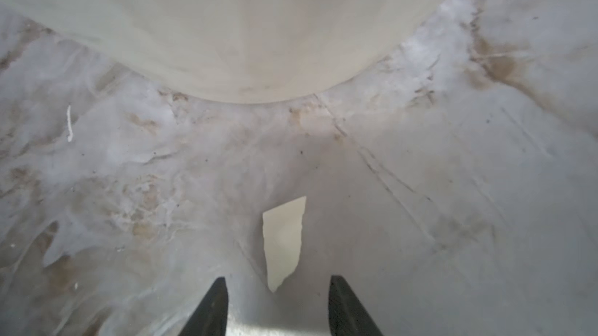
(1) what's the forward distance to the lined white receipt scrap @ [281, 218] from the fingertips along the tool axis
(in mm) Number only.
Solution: 28
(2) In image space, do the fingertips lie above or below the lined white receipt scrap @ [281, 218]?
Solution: below
